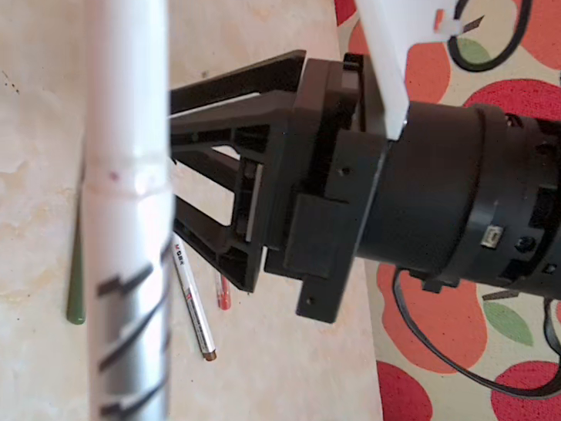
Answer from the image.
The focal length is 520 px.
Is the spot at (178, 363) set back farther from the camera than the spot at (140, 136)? Yes
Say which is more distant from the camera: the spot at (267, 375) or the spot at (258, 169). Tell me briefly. The spot at (267, 375) is farther.
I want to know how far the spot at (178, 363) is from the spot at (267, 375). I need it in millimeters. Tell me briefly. Looks like 136 millimeters.
